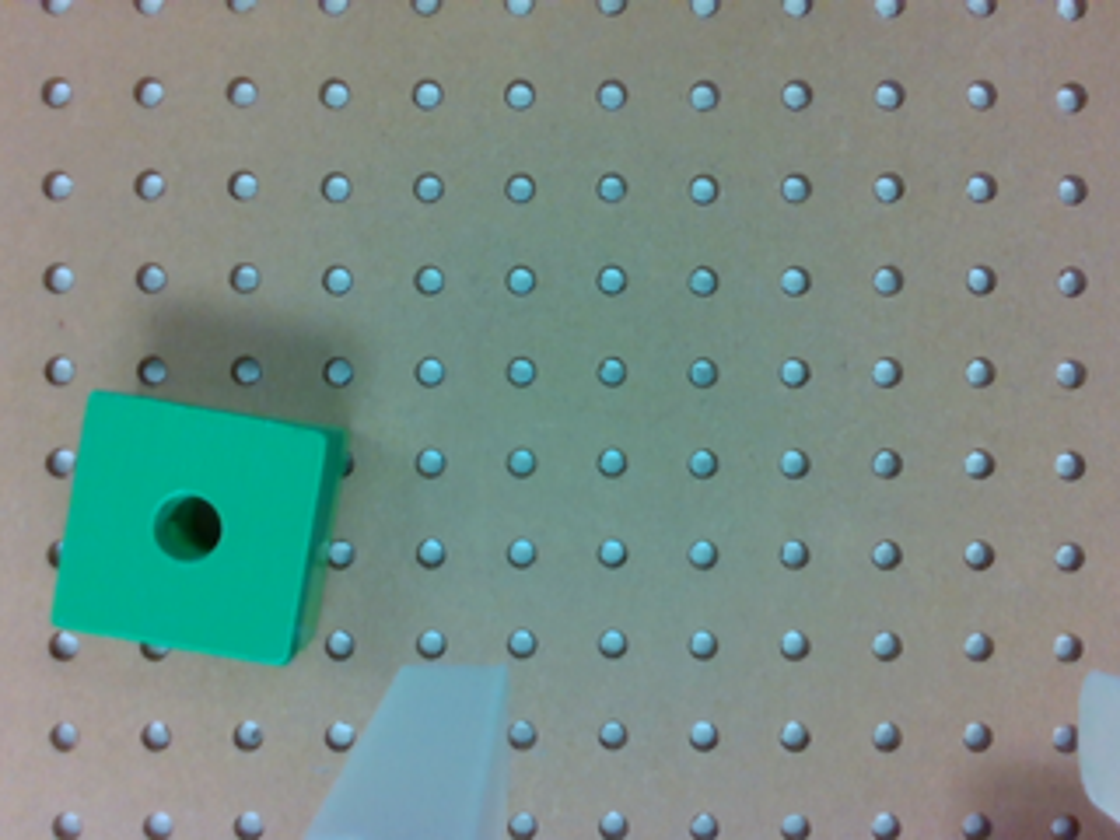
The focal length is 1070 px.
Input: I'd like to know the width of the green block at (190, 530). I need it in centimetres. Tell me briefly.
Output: 6.3 centimetres
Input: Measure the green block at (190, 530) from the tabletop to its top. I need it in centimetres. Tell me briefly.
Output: It's 3.2 centimetres tall.
